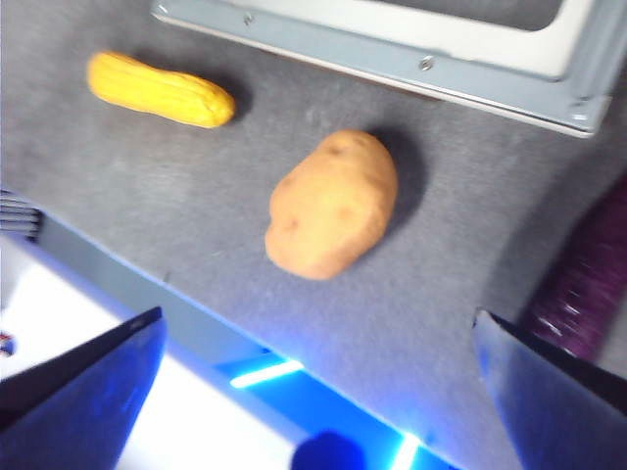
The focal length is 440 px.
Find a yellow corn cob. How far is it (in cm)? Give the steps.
Position in the image: (162, 90)
Edge pixels: (153, 114), (166, 71)
Size in pixels = sqrt((166 - 153)^2 + (114 - 71)^2) = 45 px
Real size ≈ 3.3 cm
Distance from the camera = focal length * real size / size in pixels = 440 * 3.3 / 45 = 32.3 cm
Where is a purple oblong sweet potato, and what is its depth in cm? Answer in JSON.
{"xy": [588, 284], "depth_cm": 20.1}
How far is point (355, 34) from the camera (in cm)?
24.9
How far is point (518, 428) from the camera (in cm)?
10.8
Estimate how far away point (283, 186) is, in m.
0.256
